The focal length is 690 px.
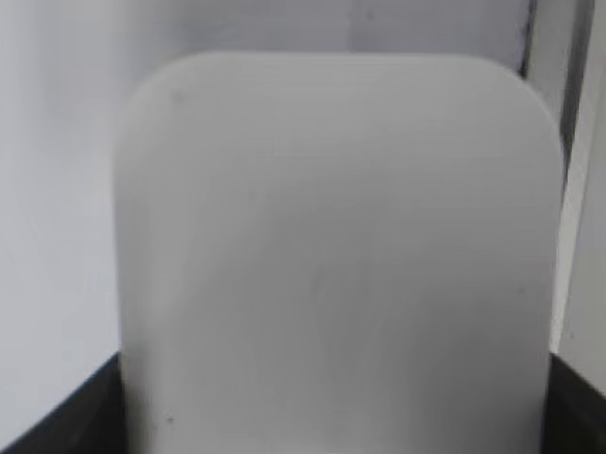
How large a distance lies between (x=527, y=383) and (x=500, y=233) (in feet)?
0.071

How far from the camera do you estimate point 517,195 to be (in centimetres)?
9.4

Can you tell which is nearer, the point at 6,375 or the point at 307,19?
the point at 307,19

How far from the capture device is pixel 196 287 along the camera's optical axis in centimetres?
9.9

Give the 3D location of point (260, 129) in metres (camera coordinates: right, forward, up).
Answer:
(-0.006, 0.094, 0.013)

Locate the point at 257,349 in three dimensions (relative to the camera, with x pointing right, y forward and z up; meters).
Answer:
(-0.007, 0.100, -0.018)

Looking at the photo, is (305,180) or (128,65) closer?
(305,180)

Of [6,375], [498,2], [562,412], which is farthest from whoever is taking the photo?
[6,375]

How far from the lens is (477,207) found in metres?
0.095

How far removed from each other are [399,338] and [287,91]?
38mm

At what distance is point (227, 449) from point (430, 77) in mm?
61

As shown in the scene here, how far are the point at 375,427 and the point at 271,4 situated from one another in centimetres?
9.8

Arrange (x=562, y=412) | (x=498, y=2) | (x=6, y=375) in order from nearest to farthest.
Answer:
1. (x=562, y=412)
2. (x=498, y=2)
3. (x=6, y=375)

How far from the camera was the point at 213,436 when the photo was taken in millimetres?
103

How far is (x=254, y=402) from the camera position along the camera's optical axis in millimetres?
102

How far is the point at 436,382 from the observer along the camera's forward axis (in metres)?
0.100

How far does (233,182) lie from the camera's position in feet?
0.313

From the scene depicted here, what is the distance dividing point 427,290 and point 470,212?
0.012 metres

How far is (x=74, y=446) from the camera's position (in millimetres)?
86

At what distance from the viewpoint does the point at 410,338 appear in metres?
0.099

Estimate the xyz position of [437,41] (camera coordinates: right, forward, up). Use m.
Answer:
(0.030, 0.157, 0.042)

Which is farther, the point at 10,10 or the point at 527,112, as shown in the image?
the point at 10,10

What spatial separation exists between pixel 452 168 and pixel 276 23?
80 millimetres
